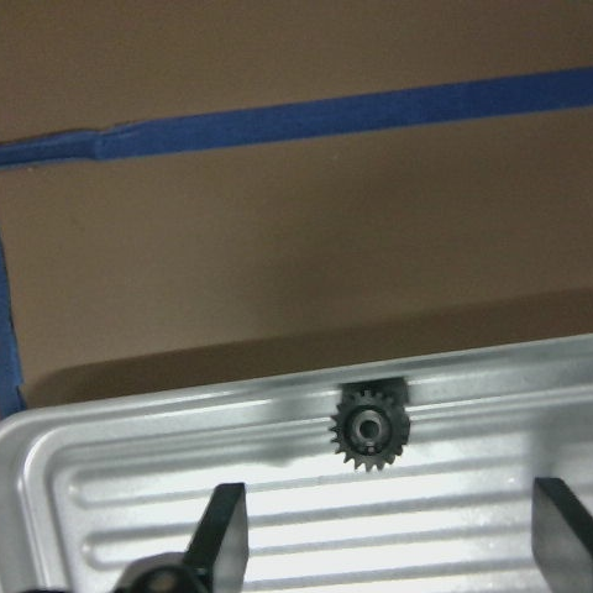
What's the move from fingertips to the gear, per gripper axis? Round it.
Left: 0 cm, up: 2 cm and back: 0 cm
